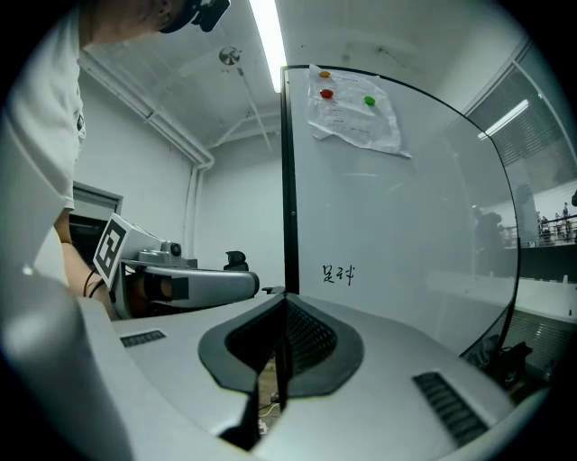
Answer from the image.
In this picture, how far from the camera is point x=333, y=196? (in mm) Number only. 202
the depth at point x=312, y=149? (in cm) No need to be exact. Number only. 21
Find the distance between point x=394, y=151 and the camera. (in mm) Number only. 202
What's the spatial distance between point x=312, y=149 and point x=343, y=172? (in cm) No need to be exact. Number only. 6
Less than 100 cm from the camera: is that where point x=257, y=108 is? No.
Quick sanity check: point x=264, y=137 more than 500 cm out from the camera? No.
